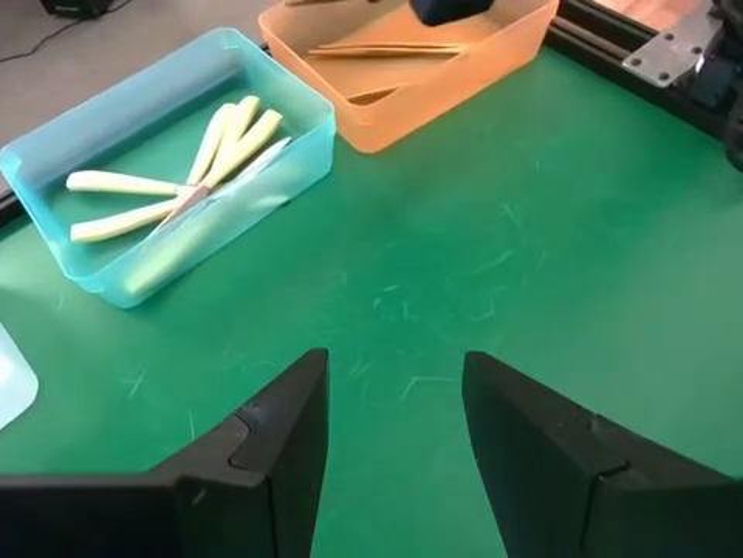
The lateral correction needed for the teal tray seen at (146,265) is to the left.
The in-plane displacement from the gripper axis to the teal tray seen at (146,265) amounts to 17.6 centimetres to the left and 6.8 centimetres down.
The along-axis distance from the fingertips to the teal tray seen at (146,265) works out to 28.5 centimetres.
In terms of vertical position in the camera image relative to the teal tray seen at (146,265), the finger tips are further down.
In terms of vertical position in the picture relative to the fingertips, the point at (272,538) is further down.
